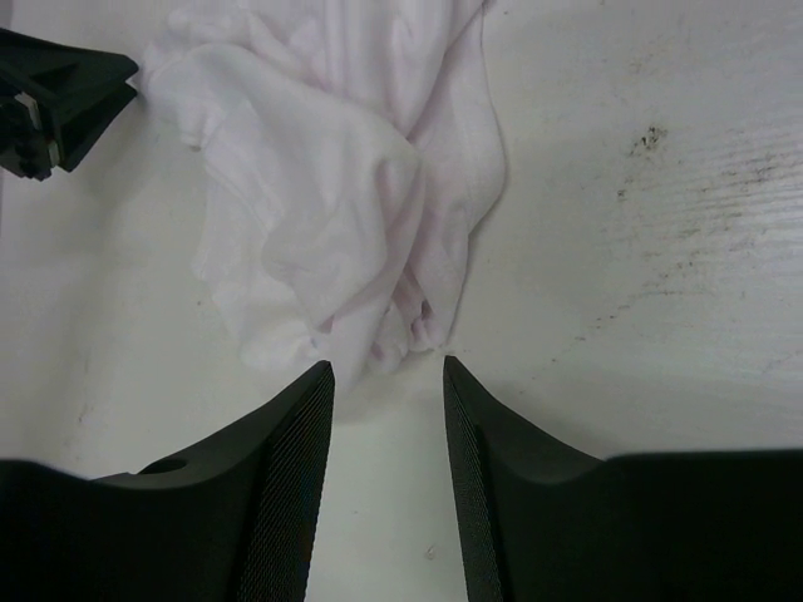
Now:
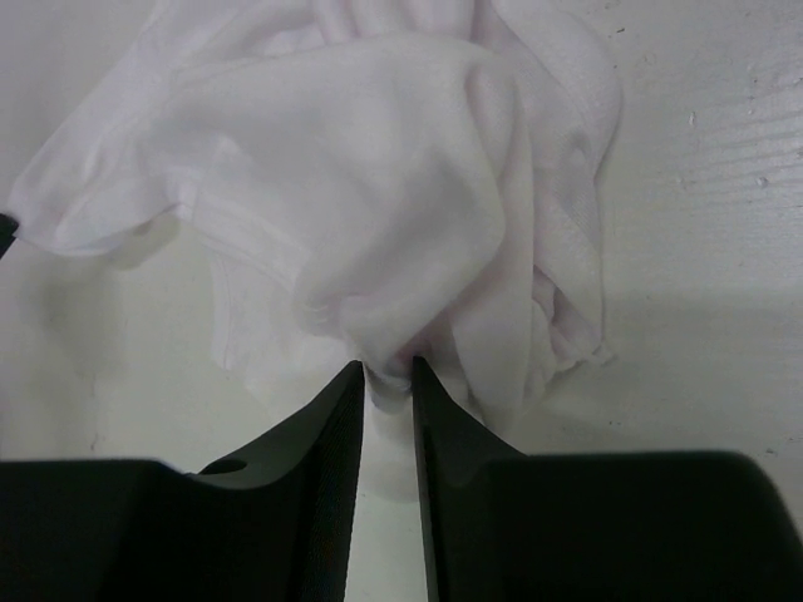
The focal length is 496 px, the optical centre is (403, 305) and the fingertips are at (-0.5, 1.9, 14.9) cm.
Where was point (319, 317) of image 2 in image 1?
[279, 270]
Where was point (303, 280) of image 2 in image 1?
[274, 239]
